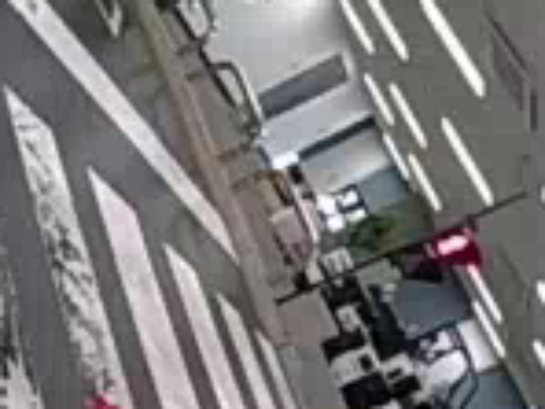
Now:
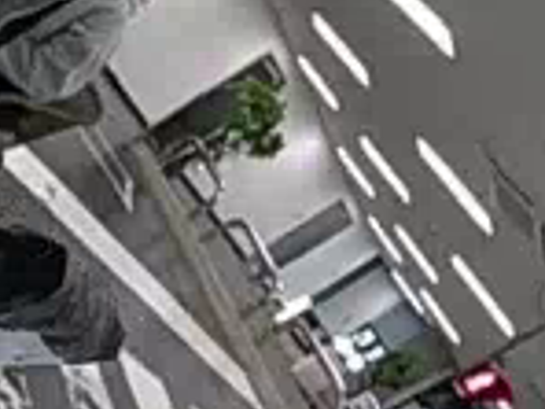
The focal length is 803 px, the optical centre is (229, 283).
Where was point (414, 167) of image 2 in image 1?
[415, 23]
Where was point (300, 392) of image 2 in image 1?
[274, 241]
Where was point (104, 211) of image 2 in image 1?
[89, 36]
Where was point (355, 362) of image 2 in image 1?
[335, 222]
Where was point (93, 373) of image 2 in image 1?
[63, 194]
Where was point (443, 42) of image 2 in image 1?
out of view
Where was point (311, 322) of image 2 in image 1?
[294, 176]
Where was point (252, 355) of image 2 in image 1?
[227, 197]
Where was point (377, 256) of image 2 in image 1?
[369, 116]
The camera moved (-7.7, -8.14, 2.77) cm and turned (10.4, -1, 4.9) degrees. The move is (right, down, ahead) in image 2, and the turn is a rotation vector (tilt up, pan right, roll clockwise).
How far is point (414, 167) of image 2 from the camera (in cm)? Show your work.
Same point in image 1: (415, 23)
Lens distortion: small
With the camera's turn undone = (415, 23) rotated by (-10.4, 1, -4.9) degrees = (406, 161)
Parallax in x = 406 - 414 = -8 px, too small to triangulate
Depth by eye ~ 722.9 cm
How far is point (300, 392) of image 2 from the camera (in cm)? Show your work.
Same point in image 1: (274, 241)
Lens distortion: small
With the camera's turn undone = (274, 241) rotated by (-10.4, 1, -4.9) degrees = (291, 383)
Parallax in x = 291 - 300 = -9 px, too small to triangulate
Depth by eye ~ 782.9 cm
